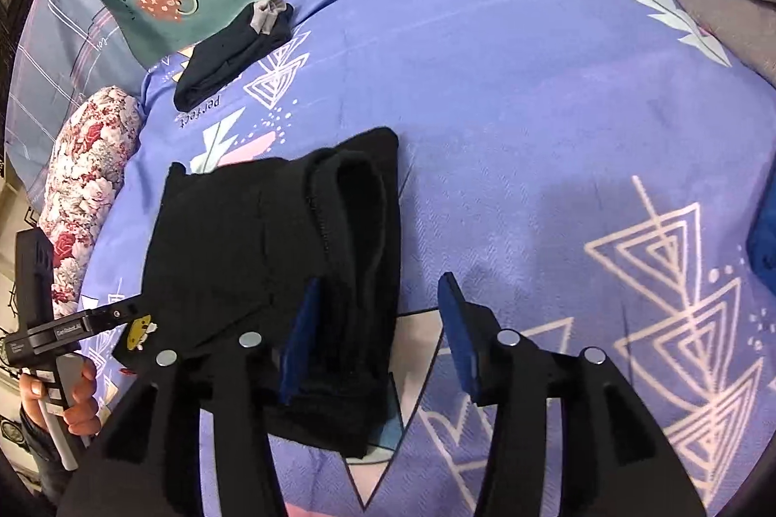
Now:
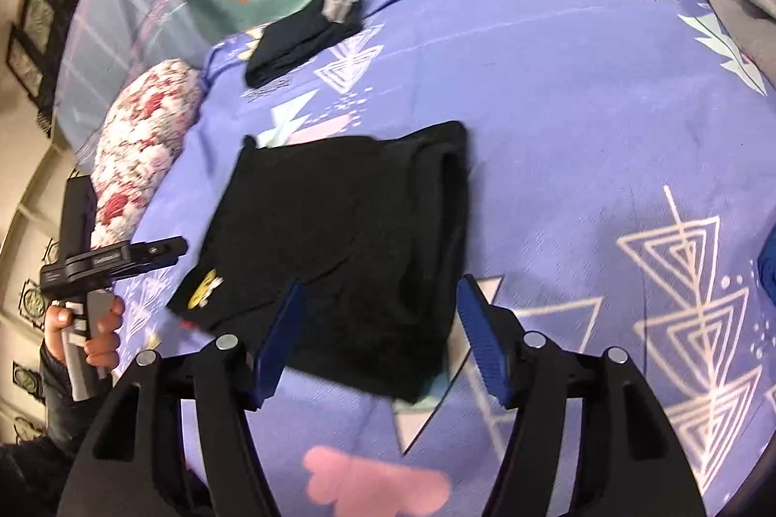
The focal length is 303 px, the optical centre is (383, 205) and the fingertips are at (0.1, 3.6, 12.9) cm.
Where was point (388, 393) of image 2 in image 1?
[334, 447]
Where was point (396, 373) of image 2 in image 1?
[340, 424]
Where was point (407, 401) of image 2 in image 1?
[356, 455]
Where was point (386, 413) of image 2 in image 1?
[338, 465]
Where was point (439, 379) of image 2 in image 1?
[389, 427]
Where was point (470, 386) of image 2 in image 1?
[427, 432]
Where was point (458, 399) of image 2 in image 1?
[416, 447]
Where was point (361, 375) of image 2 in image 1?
[302, 428]
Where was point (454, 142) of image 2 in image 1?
[368, 149]
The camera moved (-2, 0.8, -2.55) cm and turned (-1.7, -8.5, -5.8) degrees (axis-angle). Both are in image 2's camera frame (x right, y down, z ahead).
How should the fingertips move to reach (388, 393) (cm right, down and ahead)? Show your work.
Match in image 1: (334, 447)
Lens distortion: too large to triangulate
Estimated depth ≈ 14.2 cm
Right of the camera ≈ 0.3 cm
Down from the camera ≈ 10.3 cm
From the fingertips = (right, down, depth) - fingertips = (0.3, 10.3, 14.2) - (0.1, 3.6, 12.9) = (0.2, 6.7, 1.3) cm
Would closing now pinch that exact spot? no
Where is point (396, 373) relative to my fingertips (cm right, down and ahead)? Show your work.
Match in image 1: (340, 424)
Lens distortion: too large to triangulate
Estimated depth ≈ 14.5 cm
Right of the camera ≈ 0.7 cm
Down from the camera ≈ 9.1 cm
From the fingertips = (right, down, depth) - fingertips = (0.7, 9.1, 14.5) - (0.1, 3.6, 12.9) = (0.6, 5.5, 1.6) cm
Would closing now pinch that exact spot? no
